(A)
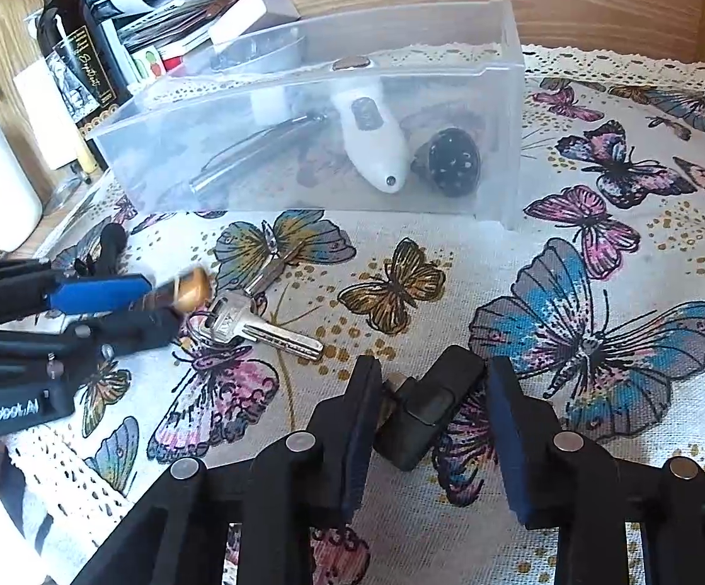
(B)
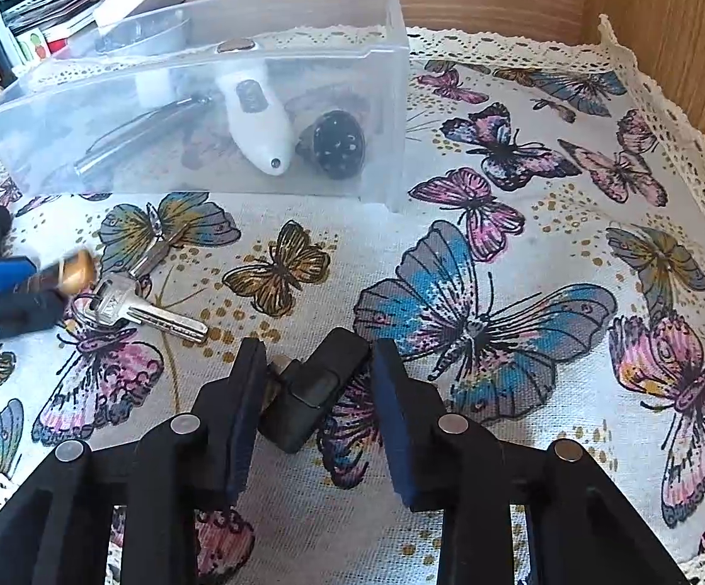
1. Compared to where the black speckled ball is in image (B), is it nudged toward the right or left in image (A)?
right
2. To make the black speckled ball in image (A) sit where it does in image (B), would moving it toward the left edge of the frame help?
yes
